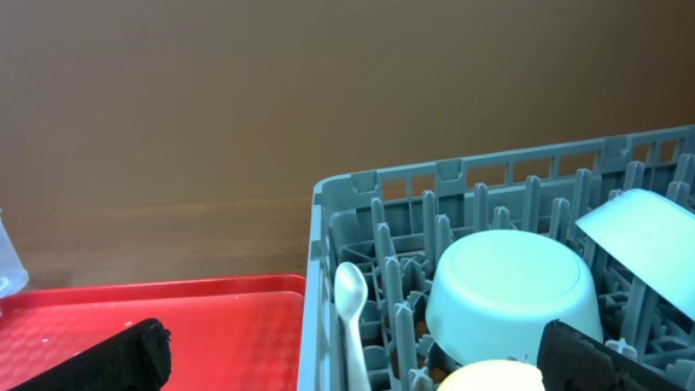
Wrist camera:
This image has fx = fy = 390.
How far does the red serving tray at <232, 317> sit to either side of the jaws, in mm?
Looks like 124 mm to the left.

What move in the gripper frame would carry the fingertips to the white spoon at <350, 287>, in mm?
Move the gripper 4 mm to the left, 134 mm down and 192 mm forward.

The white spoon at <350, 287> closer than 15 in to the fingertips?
Yes

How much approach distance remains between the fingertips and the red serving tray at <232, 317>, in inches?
Something like 9.2 in.

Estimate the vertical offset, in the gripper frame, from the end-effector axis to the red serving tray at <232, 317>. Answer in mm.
It's 205 mm down in the gripper's frame.

